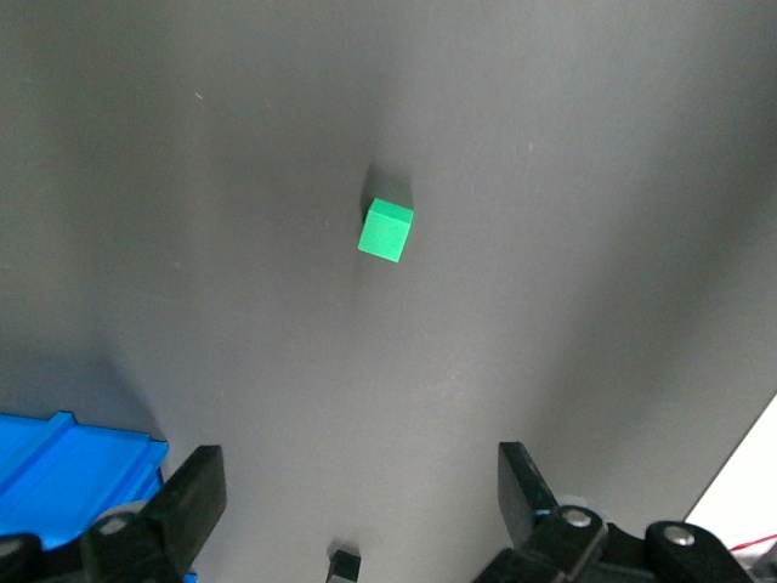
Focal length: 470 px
estimated width of the green cube (cm): 3
camera depth of the green cube (cm): 38
